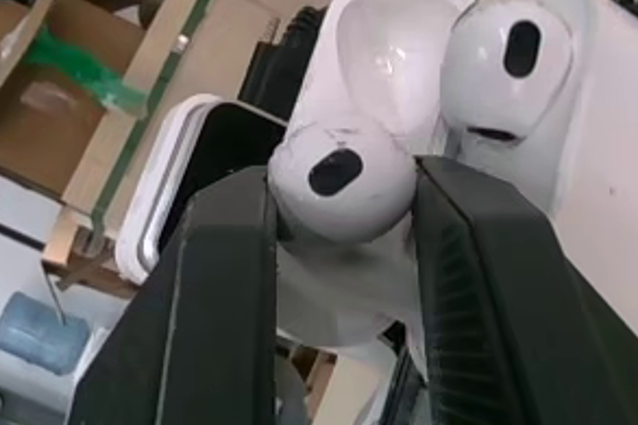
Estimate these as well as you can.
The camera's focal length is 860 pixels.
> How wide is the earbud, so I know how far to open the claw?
Approx. 1.6 cm
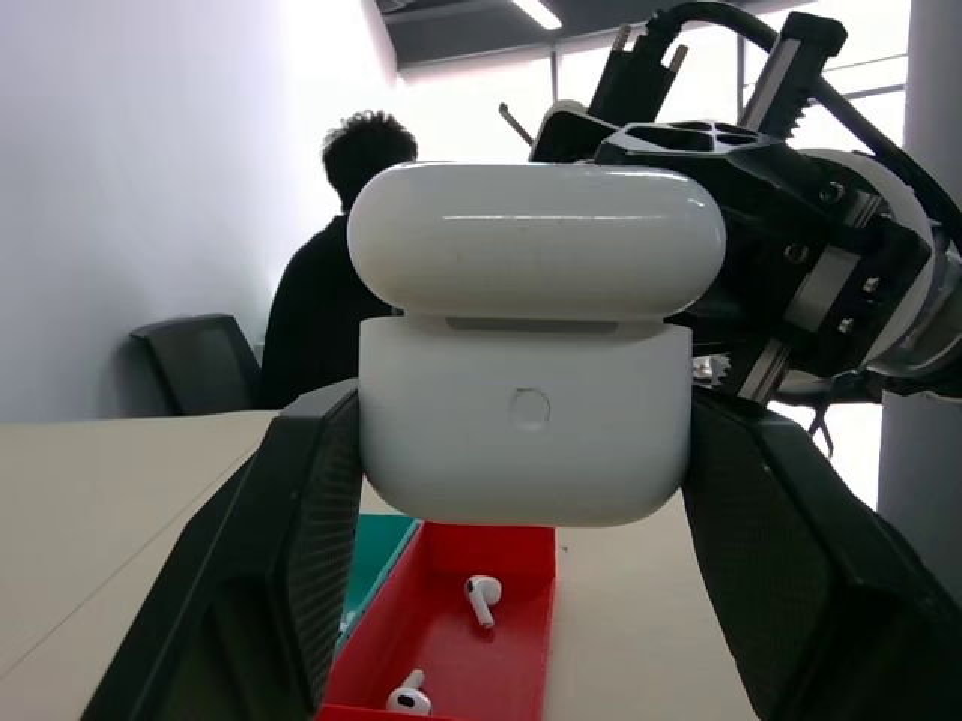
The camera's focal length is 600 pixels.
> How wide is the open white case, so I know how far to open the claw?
Approx. 4.9 cm
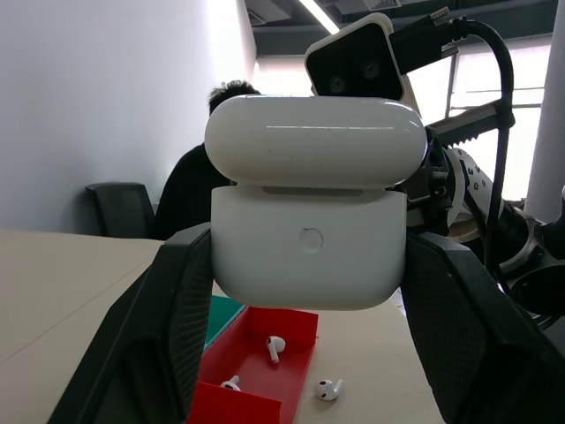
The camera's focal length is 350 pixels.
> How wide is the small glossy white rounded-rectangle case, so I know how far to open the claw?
Approx. 5.0 cm
